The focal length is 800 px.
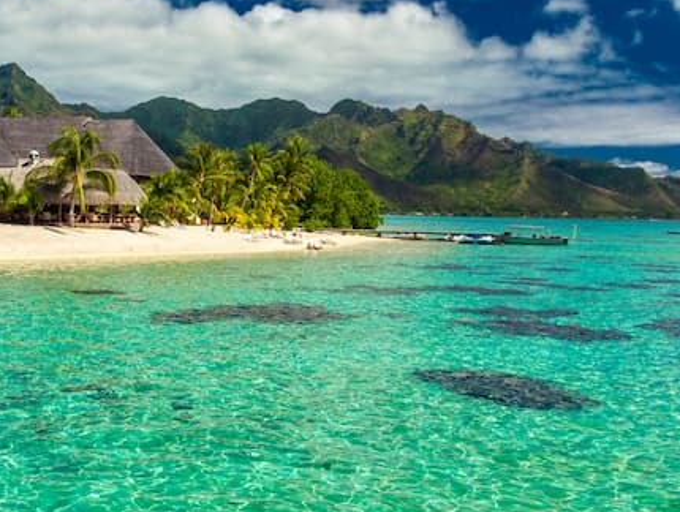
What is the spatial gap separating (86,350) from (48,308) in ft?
27.6

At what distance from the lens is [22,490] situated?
34.9ft

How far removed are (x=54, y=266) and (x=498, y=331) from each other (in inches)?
1066

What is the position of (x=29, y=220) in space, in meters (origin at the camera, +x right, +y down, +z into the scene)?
(-25.04, -2.93, 62.31)

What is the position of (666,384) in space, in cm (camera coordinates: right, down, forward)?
(818, 345, 2183)

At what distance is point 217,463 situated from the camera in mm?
12571

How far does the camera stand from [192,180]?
78089 millimetres

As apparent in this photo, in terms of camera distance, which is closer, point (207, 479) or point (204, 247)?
point (207, 479)

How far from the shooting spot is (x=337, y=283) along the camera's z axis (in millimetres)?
44794

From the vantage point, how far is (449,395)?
1886 cm

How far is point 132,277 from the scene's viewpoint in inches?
1653

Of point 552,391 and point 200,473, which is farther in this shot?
point 552,391

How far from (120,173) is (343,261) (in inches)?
794

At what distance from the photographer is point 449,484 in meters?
12.5

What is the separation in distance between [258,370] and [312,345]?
180 inches

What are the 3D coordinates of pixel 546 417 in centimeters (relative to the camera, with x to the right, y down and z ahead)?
(421, 346, 1728)

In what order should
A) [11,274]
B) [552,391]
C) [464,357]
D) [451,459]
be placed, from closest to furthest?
1. [451,459]
2. [552,391]
3. [464,357]
4. [11,274]

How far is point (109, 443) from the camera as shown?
43.3 feet

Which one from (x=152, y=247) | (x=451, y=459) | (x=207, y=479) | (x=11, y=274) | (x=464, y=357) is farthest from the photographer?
(x=152, y=247)

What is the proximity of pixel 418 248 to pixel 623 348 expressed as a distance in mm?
55545

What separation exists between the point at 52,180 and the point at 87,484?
174 ft

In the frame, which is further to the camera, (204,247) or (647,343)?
(204,247)

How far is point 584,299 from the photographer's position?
145 feet
